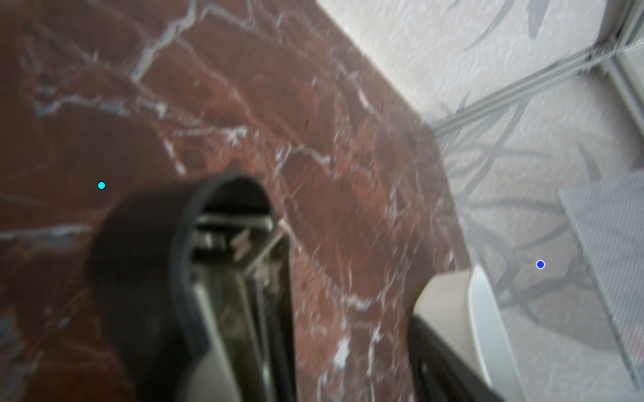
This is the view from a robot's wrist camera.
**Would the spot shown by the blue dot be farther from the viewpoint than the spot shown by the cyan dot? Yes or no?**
Yes

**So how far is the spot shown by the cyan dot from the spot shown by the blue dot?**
About 79.5 centimetres

